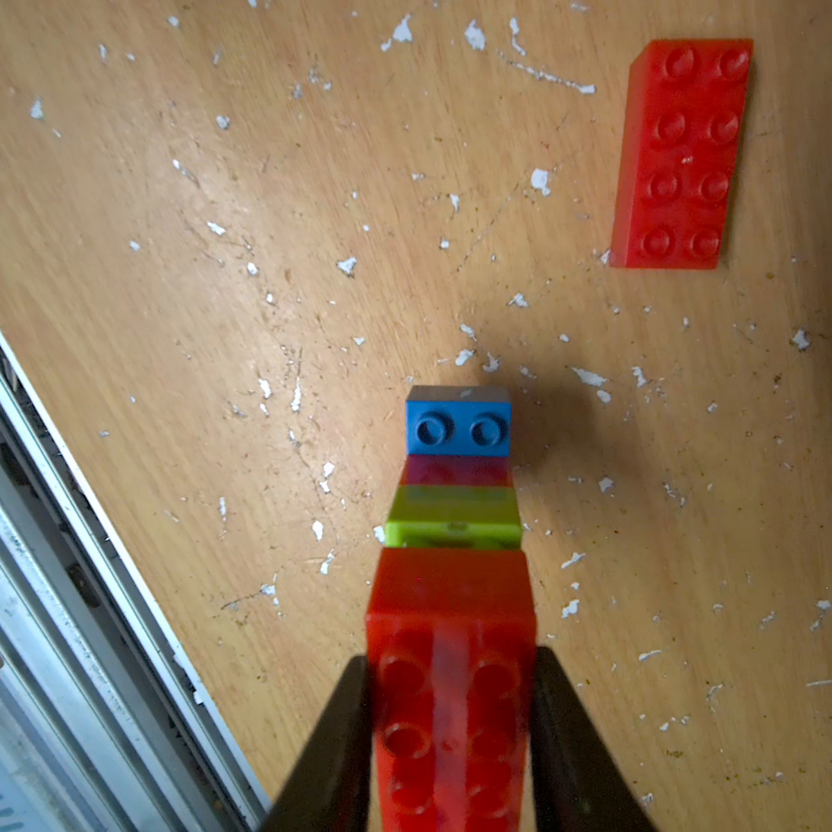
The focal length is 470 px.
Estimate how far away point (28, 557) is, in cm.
23.2
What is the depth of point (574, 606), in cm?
22.0
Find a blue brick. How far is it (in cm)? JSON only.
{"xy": [457, 420], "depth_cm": 13.8}
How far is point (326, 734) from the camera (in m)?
0.07
